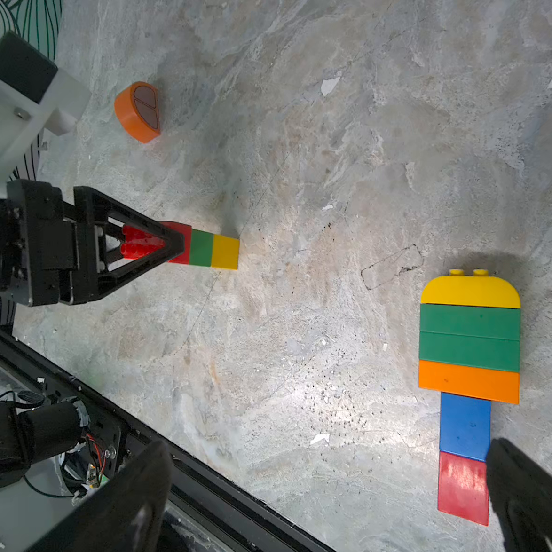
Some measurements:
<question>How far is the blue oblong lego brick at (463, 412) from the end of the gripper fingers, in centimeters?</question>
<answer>about 16.1 cm</answer>
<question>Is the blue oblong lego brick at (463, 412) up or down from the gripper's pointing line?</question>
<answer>down</answer>
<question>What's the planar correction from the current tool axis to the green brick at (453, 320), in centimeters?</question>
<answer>right: 9.1 cm, then down: 3.7 cm</answer>
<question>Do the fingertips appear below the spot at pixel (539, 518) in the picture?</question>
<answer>no</answer>
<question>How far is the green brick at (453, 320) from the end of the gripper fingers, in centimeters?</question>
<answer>about 16.1 cm</answer>
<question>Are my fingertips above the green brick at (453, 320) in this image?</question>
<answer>no</answer>
